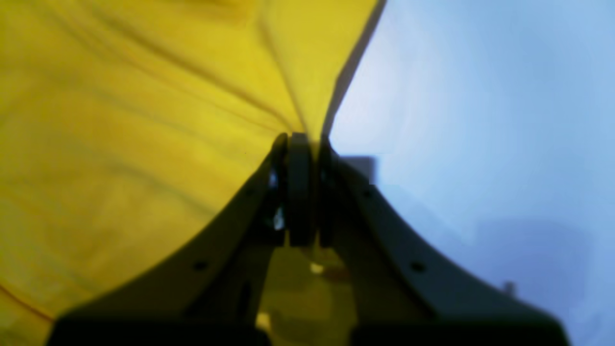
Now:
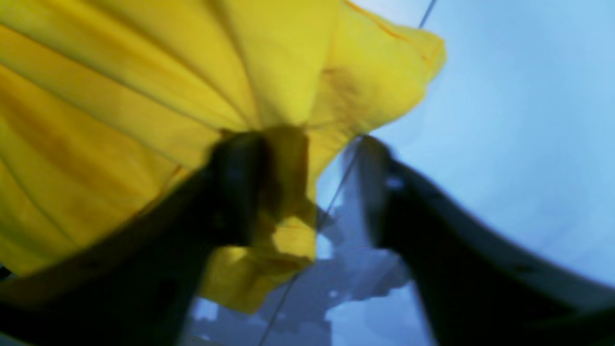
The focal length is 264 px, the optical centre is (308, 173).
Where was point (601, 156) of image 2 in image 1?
out of view
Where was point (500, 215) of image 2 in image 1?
out of view
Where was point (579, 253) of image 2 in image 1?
out of view
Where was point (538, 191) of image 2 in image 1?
out of view
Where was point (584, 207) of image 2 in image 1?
out of view
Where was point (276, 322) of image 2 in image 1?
out of view
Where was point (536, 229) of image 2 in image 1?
out of view
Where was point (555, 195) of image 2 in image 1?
out of view
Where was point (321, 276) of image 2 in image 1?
out of view
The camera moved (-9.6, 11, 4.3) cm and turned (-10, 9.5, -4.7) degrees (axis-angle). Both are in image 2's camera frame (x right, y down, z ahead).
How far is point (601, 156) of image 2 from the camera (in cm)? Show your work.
Match in image 1: out of view, so can't triangulate
Estimated depth ≈ 12.4 cm
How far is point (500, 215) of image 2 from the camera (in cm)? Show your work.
Match in image 1: out of view, so can't triangulate
Estimated depth ≈ 13.4 cm
